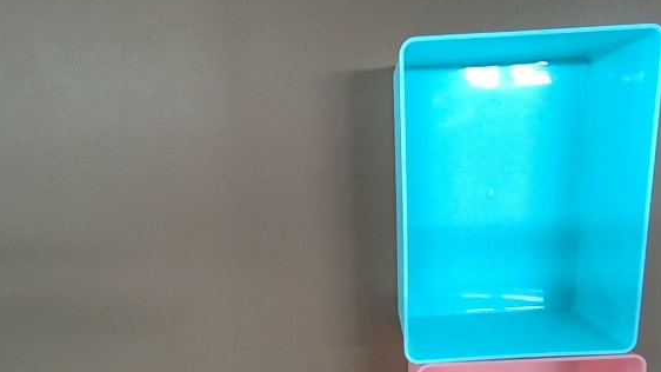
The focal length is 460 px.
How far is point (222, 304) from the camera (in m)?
0.563
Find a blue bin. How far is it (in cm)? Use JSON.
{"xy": [526, 130], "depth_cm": 52.2}
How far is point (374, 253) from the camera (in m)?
0.549
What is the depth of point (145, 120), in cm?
52.1
